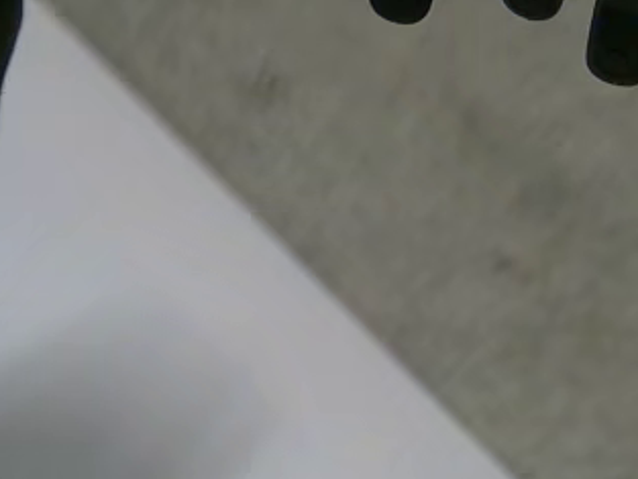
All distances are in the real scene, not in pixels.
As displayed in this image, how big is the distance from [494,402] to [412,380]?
0.062 metres

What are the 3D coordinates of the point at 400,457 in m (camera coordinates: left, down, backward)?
(-0.050, 0.132, -0.476)

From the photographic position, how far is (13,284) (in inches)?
13.18

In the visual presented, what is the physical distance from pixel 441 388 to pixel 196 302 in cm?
23.0

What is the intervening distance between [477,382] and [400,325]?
0.071 metres

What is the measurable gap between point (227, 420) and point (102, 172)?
17.1 centimetres

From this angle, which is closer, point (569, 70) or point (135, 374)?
point (135, 374)

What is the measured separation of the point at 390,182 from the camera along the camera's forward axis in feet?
1.833

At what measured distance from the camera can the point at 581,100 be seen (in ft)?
1.696

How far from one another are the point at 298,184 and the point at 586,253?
0.672 ft

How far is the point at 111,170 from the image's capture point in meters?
0.476

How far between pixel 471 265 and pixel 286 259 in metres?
0.131

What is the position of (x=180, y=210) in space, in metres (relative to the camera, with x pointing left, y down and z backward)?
(0.084, -0.017, -0.501)

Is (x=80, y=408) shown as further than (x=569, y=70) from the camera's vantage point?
No

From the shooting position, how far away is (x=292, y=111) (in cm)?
56.3

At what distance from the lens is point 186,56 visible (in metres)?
0.571

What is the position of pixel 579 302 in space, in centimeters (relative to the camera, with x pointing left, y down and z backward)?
(-18.2, 4.4, -54.7)

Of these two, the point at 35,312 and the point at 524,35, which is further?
the point at 524,35

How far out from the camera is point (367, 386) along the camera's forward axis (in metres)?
0.517

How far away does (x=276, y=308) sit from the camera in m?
0.499

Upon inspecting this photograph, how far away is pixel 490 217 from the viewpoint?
54.8cm
